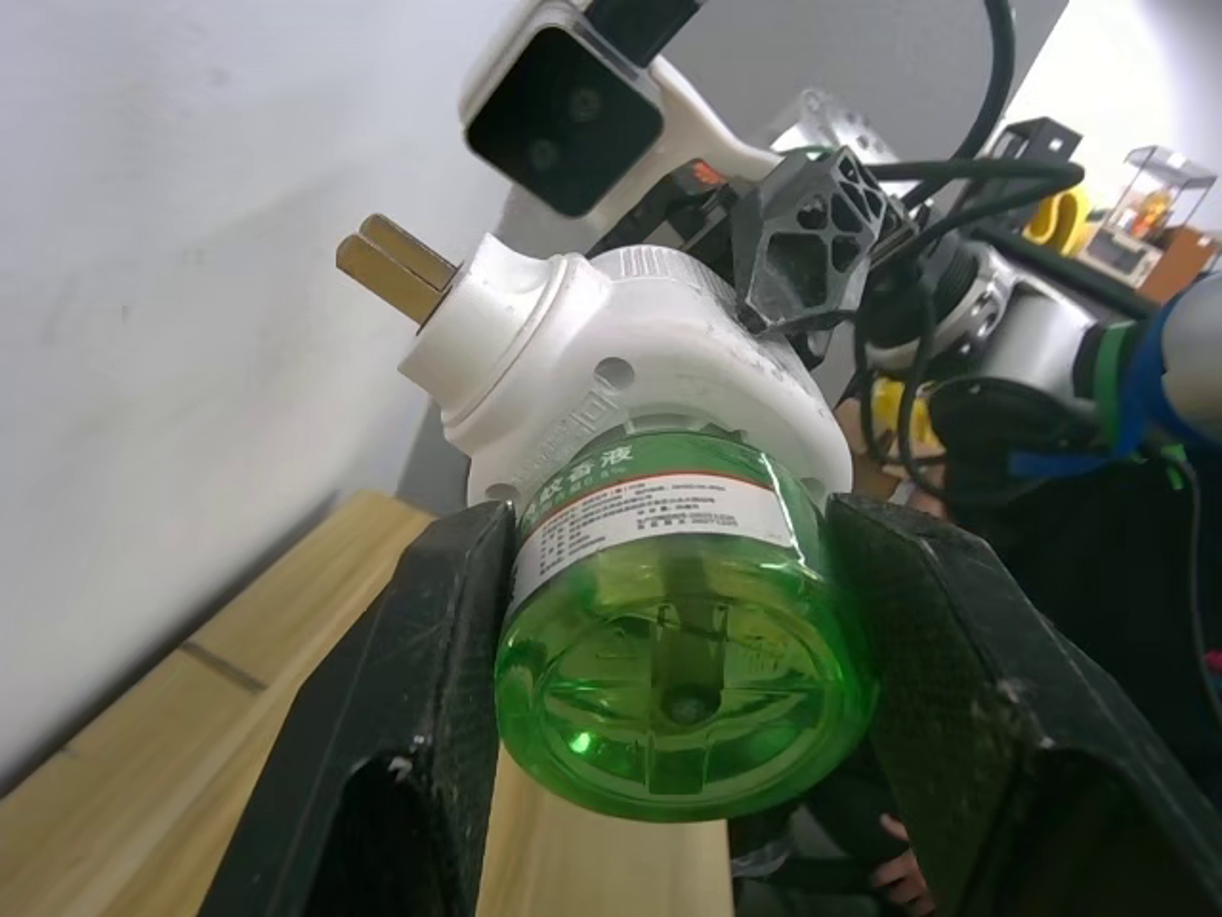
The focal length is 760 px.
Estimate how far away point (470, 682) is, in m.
0.071
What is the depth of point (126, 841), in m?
0.264
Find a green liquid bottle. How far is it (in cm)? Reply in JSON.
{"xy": [669, 629], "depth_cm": 7.9}
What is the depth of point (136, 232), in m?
0.295
